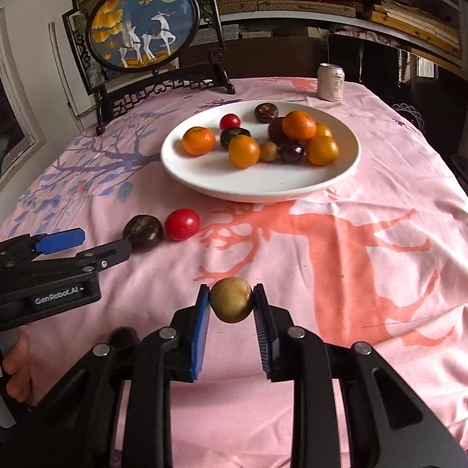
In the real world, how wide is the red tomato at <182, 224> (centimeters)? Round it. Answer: It's about 3 cm across.
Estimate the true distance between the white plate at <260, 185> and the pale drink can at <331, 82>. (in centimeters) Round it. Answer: Looks like 38 cm.
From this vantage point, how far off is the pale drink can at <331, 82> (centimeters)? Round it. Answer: It's about 37 cm away.
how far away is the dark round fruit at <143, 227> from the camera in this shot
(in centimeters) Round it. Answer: Estimated at 20 cm.
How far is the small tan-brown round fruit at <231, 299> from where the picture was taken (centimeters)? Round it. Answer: The depth is 10 cm.
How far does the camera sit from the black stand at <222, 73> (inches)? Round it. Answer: The black stand at <222, 73> sits about 19 in away.
